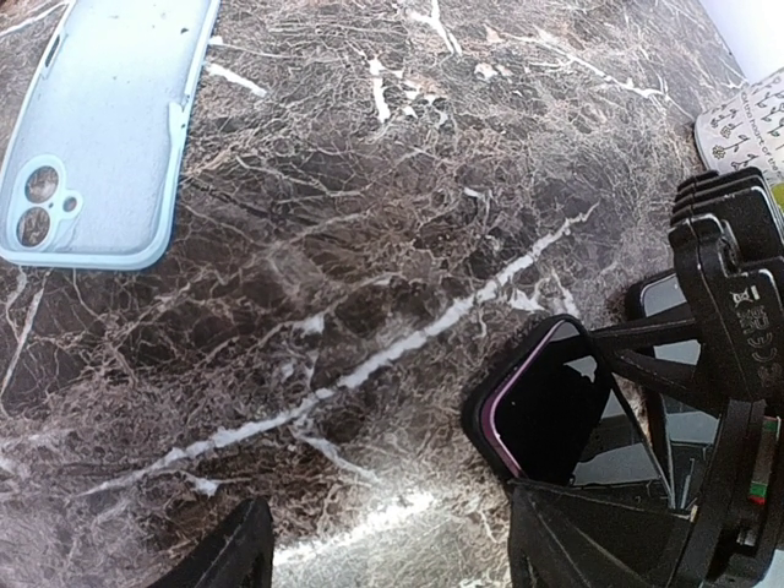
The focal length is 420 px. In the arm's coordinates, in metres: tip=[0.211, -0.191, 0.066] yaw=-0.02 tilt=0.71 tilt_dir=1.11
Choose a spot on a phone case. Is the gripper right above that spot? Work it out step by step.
Phone case: at (93, 156)
Where the gripper would land: (337, 474)
Error right in the image ≈ -0.101 m
Error up in the image ≈ 0.117 m
Image right, in the arm's axes = (cos(yaw), sin(yaw)) = (cos(-0.02), sin(-0.02)) = (1.000, -0.020)
Image up, in the arm's axes = (-sin(yaw), cos(yaw)) = (0.020, 1.000)
Move = error right × image right + error up × image up = -0.101 × (1.000, -0.020) + 0.117 × (0.020, 1.000) = (-0.099, 0.119) m
Goal = tip + move = (0.211, -0.191) + (-0.099, 0.119) = (0.112, -0.072) m
Distance to move = √((-0.099)² + 0.119²) = 0.155 m
Lined up (within 0.02 m)? 0.155 ≥ 0.02, so no
